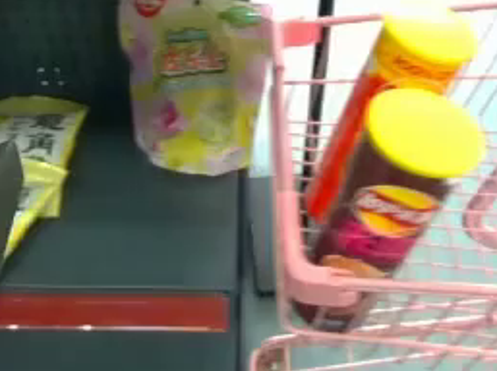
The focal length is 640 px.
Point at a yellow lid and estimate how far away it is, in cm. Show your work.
Pixel: (422, 130)
Endpoints: (366, 133), (480, 133)
Span in pixels = 480 - 366 = 114 px
Actual span ≈ 6.7 cm
Distance = focal length * actual span / span in pixels = 640 * 6.7 / 114 = 37.6 cm
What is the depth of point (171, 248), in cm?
69.9
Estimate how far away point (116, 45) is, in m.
0.772
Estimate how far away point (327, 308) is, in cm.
45.3
